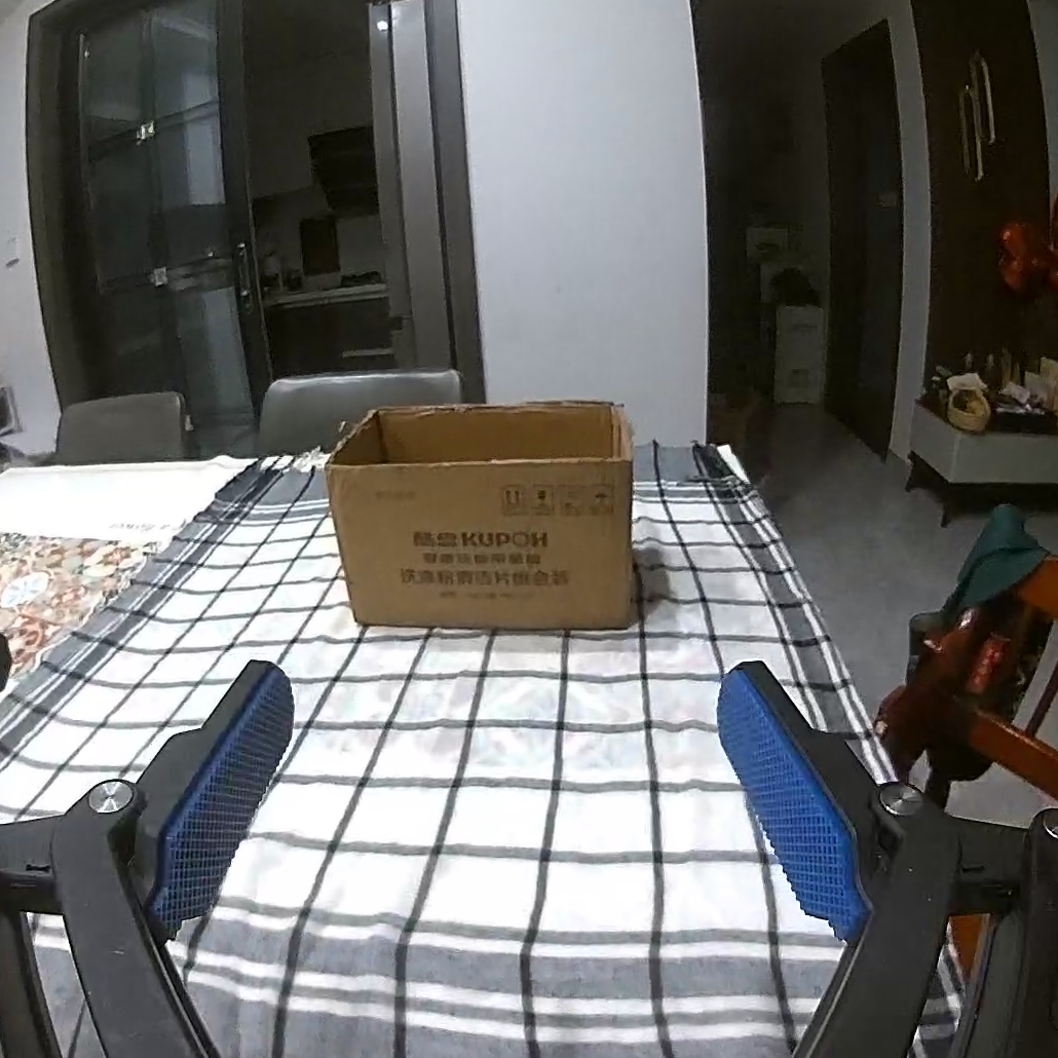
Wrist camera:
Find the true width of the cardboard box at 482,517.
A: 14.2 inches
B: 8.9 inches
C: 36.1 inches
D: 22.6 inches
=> B
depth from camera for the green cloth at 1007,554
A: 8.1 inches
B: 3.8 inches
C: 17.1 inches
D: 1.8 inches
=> C
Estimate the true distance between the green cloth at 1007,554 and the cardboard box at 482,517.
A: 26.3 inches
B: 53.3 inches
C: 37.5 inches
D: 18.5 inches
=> D
